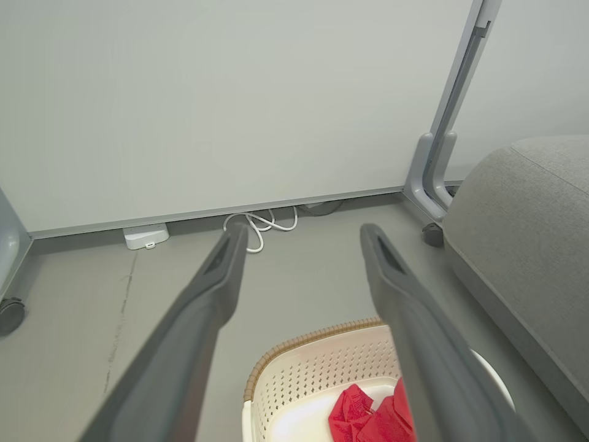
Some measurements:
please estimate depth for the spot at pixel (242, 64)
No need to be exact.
0.55m

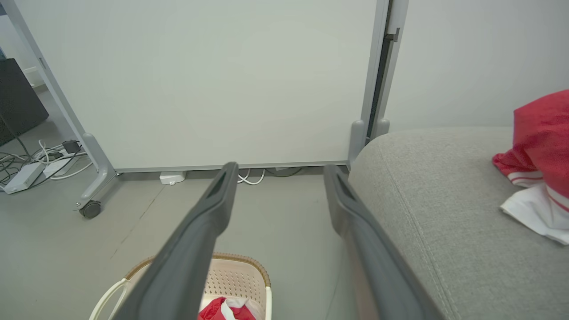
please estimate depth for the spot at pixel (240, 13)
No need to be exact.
0.55m

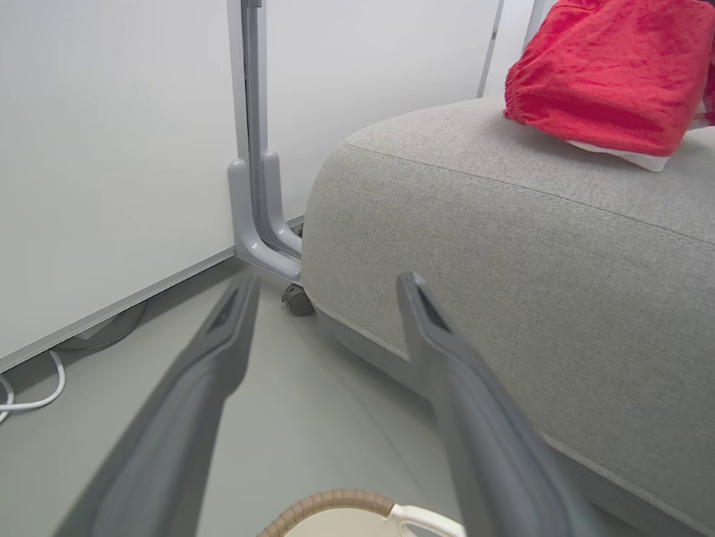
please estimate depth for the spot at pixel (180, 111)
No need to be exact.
0.50m

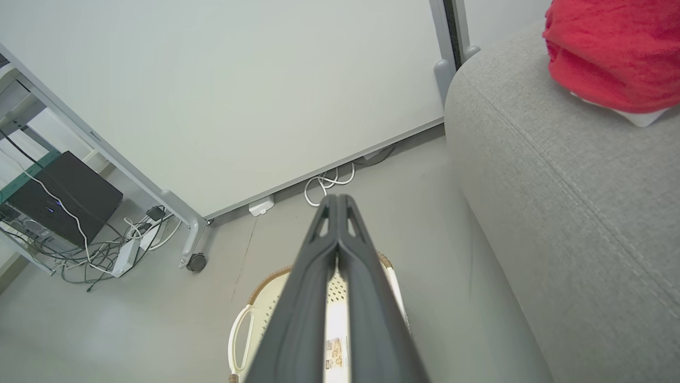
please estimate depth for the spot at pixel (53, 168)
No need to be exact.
1.57m

